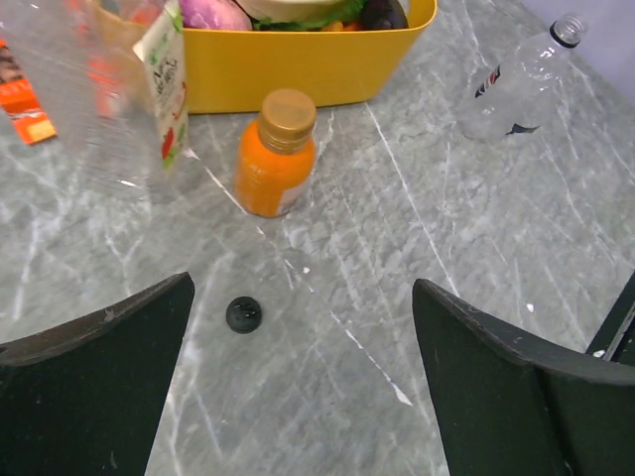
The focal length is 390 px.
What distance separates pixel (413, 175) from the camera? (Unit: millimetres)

That's 434 mm.

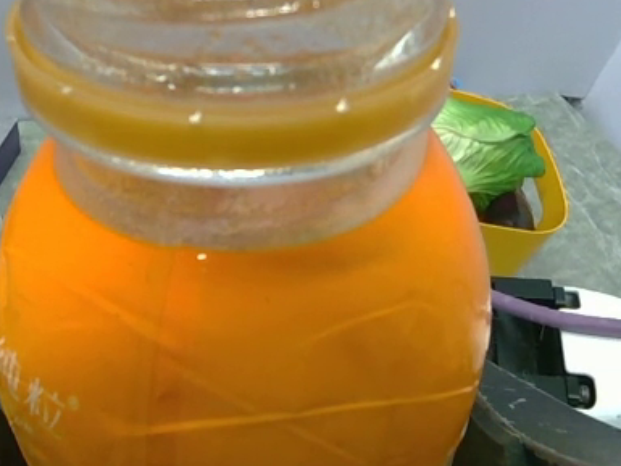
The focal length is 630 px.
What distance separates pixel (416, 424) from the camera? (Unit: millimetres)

That's 70 mm.

